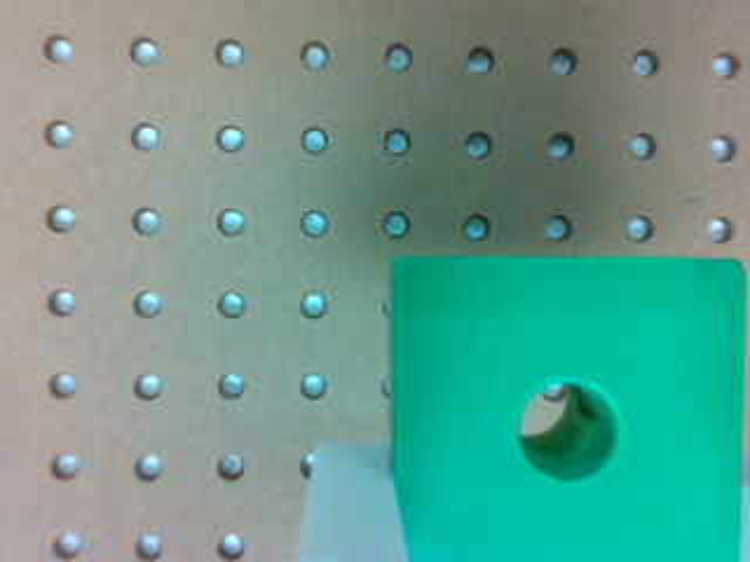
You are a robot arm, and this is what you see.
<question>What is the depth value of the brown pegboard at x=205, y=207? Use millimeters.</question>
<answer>219</answer>
